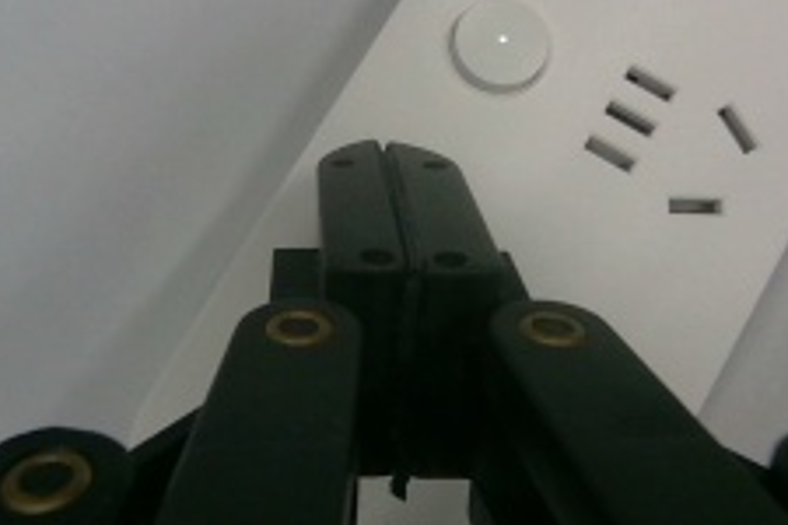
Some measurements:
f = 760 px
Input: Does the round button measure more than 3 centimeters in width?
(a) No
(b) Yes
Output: a
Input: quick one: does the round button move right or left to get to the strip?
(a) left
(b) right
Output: b
